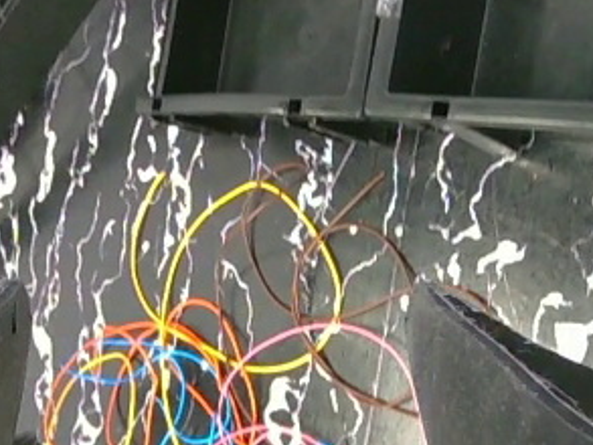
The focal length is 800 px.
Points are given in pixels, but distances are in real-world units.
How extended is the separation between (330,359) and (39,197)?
27.9cm

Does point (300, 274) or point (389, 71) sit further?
point (300, 274)

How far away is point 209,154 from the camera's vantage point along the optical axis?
19.16 inches

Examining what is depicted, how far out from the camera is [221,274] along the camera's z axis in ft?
1.544

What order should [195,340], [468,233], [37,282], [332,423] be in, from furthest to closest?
[37,282] > [195,340] > [332,423] > [468,233]

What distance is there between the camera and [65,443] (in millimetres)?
535

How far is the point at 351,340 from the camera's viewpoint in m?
0.415

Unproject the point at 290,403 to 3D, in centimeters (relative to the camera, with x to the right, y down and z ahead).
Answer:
(-0.4, 9.7, 43.2)

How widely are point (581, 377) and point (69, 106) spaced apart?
1.723ft

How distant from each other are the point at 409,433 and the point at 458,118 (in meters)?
0.165

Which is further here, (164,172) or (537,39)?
(164,172)

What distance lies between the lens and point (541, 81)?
0.370 metres

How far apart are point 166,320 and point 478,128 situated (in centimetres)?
24.5

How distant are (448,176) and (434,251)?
3.7cm

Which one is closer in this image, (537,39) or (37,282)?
(537,39)

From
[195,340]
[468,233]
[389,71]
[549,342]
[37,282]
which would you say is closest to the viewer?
[389,71]

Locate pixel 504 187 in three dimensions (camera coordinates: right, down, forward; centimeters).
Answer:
(9.6, -1.7, 37.7)

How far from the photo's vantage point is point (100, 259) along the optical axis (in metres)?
0.534

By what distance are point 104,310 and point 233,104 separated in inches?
8.51

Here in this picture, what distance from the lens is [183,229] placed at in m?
0.493

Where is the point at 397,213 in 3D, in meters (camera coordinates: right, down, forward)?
(0.050, -0.005, 0.407)

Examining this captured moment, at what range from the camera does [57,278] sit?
1.834 feet

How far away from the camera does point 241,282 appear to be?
0.461 meters
